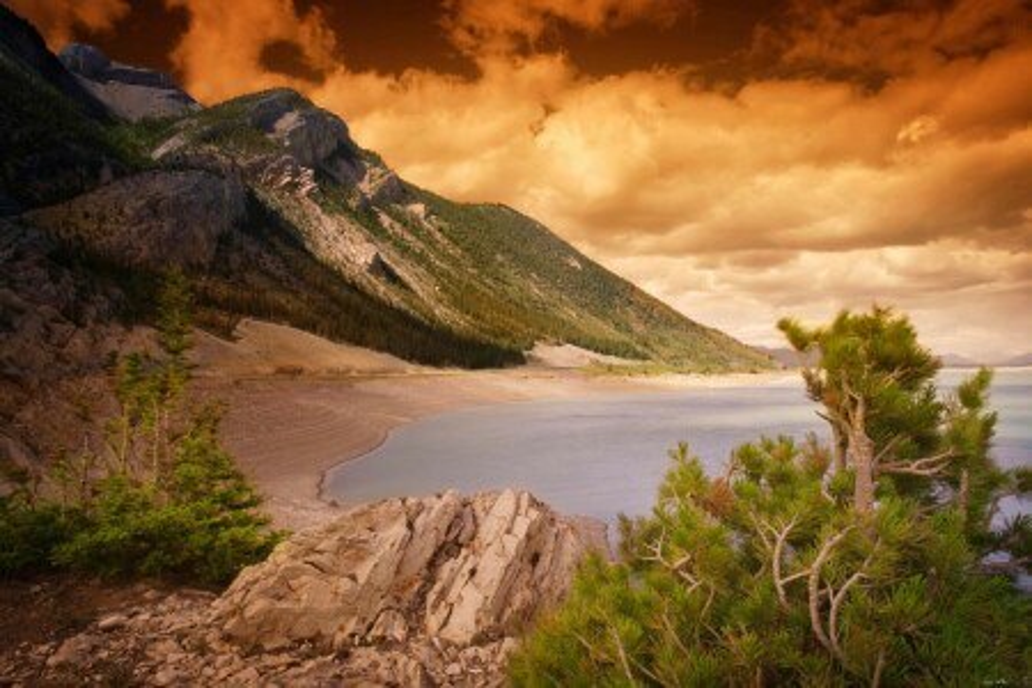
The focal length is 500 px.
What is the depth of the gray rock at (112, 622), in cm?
531.6
